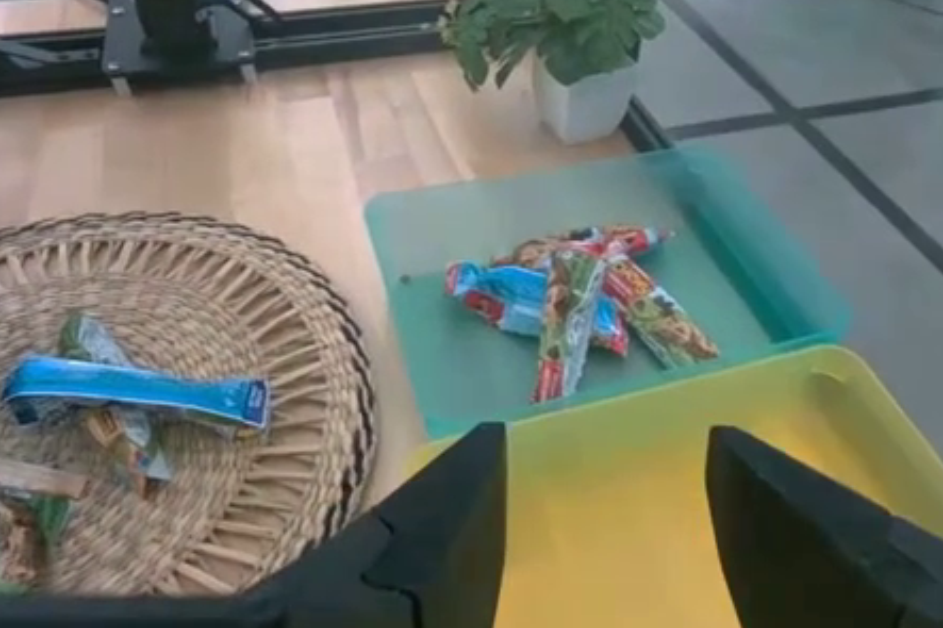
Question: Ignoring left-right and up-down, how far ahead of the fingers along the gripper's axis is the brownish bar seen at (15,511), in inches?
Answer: 7.1 in

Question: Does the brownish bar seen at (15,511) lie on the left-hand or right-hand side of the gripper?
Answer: left

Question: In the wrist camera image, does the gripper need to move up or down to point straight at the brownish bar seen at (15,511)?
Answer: down

